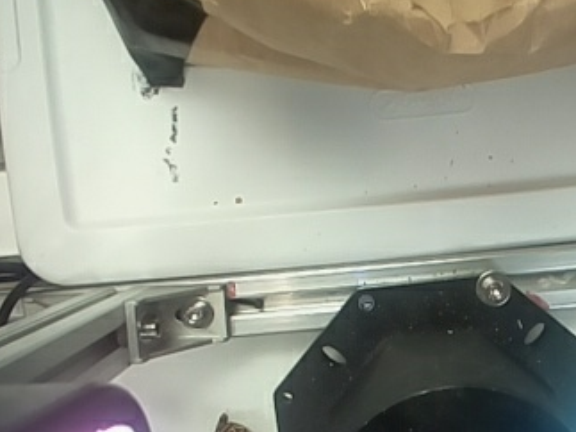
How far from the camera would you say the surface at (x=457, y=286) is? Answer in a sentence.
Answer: The surface at (x=457, y=286) has a depth from the camera of 26.9 centimeters.
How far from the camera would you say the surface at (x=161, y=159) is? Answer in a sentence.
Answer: The surface at (x=161, y=159) has a depth from the camera of 29.6 centimeters.
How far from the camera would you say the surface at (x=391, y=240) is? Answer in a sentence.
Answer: The surface at (x=391, y=240) has a depth from the camera of 28.0 centimeters.
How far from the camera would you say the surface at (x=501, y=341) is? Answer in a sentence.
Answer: The surface at (x=501, y=341) has a depth from the camera of 25.5 centimeters.
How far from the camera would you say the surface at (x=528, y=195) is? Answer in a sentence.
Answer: The surface at (x=528, y=195) has a depth from the camera of 26.8 centimeters.
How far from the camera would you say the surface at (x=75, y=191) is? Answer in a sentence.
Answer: The surface at (x=75, y=191) has a depth from the camera of 30.5 centimeters.
